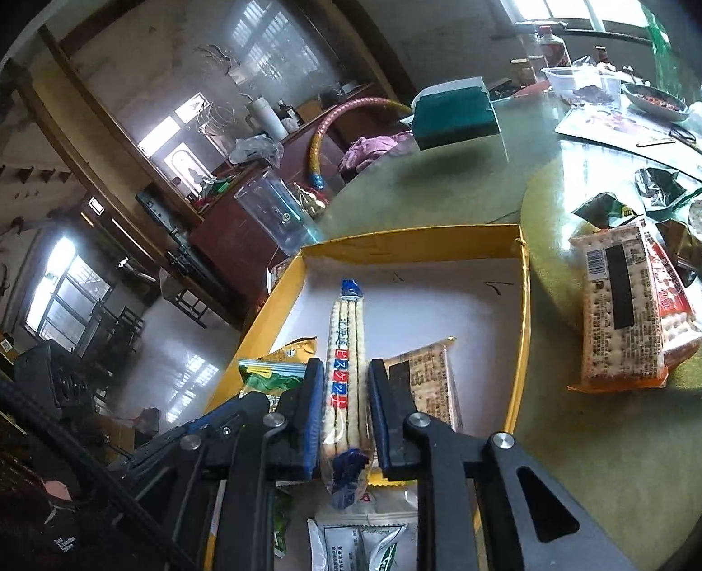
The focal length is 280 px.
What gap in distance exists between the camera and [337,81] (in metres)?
1.290

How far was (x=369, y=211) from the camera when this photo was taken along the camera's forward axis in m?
0.404

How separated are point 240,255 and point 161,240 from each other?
0.384 m

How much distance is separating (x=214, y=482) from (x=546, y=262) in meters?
0.262

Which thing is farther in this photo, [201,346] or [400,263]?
[201,346]

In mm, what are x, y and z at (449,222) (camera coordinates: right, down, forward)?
(114, -73, 302)

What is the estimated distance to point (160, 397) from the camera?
1.971 metres

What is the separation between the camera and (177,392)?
6.139 feet

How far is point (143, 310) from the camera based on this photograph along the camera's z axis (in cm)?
367.4

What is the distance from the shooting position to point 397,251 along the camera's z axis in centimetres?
25.2

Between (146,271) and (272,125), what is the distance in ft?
6.359

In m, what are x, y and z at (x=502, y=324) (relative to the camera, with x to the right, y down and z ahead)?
(0.107, 0.027, 0.175)

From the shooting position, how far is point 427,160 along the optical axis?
416mm

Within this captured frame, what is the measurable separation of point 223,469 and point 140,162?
1.289m

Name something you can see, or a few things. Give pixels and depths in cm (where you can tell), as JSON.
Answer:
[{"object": "flat rectangular cracker pack", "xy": [431, 387], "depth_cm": 15.0}, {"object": "blue-ended cracker sleeve", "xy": [347, 373], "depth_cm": 11.6}, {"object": "yellow cardboard box", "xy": [523, 305], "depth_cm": 13.5}, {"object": "white sachet", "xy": [370, 541]}, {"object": "glossy green table", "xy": [596, 441]}, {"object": "orange-wrapped cracker pack", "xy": [627, 314]}]

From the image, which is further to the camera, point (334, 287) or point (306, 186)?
point (306, 186)

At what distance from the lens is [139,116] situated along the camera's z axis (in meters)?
0.841

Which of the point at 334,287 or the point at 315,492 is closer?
the point at 315,492
